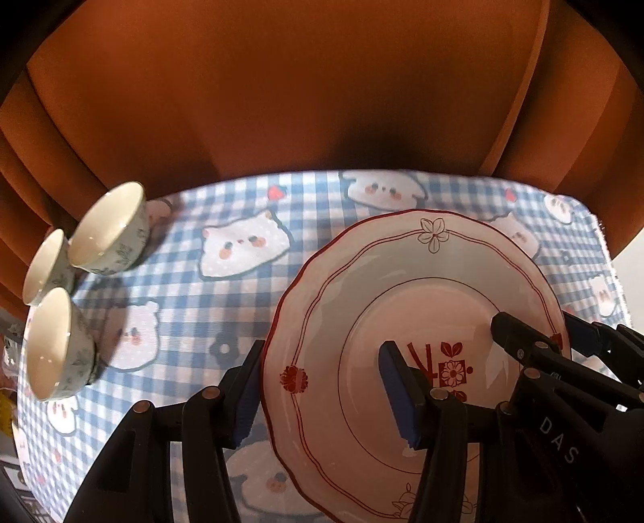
Query: which of the spot at pixel (431, 91) and the spot at pixel (323, 387) does the camera see from farther away
Result: The spot at pixel (431, 91) is the farther one.
Query: which of the spot at pixel (227, 86) and the spot at pixel (344, 100) does the camera see from farther away
Result: The spot at pixel (344, 100) is the farther one.
Query: which of the spot at pixel (298, 460) and the spot at pixel (468, 385) does the camera see from farther away
Result: The spot at pixel (468, 385) is the farther one.
Query: From the camera, how far is the spot at pixel (312, 449)?
Result: It's roughly 3.3 inches from the lens.
Query: need distance the spot at pixel (227, 86) to the spot at pixel (298, 460)
Result: Around 11.8 inches.
Query: distance the spot at pixel (468, 385) and the spot at pixel (323, 387)
Result: Estimated: 3.2 inches.
